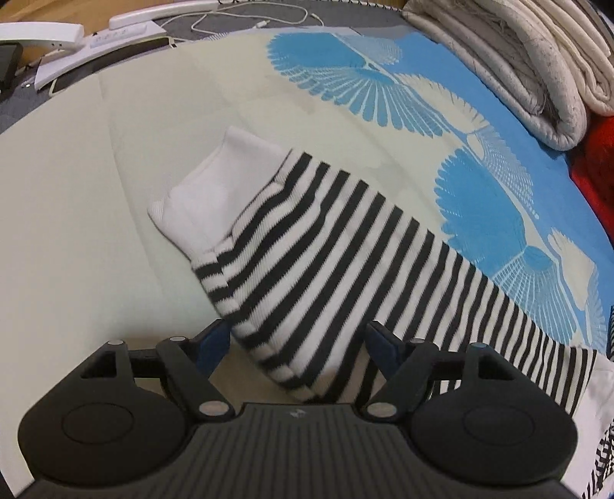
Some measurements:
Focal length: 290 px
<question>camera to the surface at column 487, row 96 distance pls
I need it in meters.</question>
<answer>0.446 m.</answer>
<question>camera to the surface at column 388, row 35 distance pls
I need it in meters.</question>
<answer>0.443 m.</answer>
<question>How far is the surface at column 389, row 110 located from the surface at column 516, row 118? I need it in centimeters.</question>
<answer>43.7 cm.</answer>
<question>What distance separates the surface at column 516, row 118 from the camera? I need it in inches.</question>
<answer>18.1 in.</answer>
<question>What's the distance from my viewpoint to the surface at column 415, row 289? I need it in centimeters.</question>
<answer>19.9 cm.</answer>
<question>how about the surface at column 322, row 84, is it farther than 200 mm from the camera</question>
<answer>Yes.</answer>
